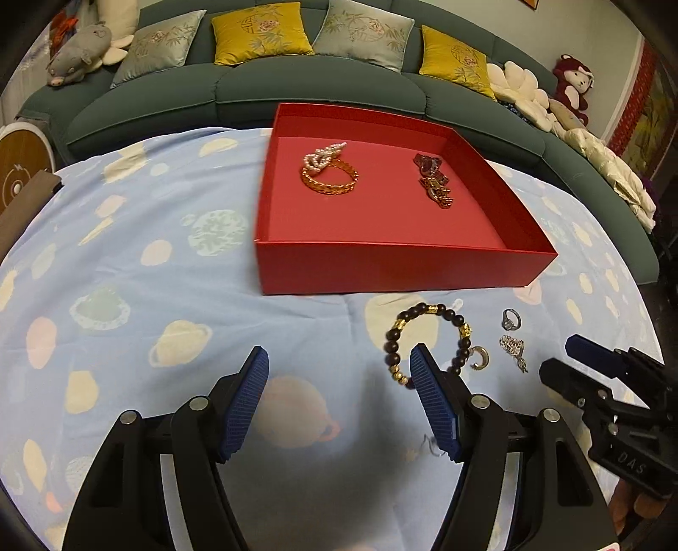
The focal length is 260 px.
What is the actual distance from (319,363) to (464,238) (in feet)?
0.59

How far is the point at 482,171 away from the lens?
10.15 inches

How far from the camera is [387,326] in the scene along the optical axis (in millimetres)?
167

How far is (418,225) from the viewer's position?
0.23 meters

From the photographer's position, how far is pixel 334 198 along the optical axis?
23.1 centimetres

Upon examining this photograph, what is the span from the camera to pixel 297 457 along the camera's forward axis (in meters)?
0.11

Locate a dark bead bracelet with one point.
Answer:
(428,339)

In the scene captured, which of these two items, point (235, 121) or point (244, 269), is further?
point (235, 121)

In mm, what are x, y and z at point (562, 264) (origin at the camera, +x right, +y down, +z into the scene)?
(291, -27, 251)

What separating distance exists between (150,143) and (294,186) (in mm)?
242

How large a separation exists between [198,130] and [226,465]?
0.38 meters

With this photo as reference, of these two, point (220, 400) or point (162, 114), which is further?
point (162, 114)

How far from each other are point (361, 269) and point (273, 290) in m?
0.06

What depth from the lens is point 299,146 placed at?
0.920 feet

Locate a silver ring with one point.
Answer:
(510, 318)

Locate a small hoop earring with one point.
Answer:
(481,358)

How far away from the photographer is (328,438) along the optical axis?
123 mm

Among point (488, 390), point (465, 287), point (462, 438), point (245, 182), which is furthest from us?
point (245, 182)

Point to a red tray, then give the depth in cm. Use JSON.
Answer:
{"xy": [402, 271], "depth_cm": 16.2}

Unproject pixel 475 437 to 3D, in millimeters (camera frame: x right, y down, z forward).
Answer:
(41, 46, 62)

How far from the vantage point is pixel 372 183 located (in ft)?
0.84
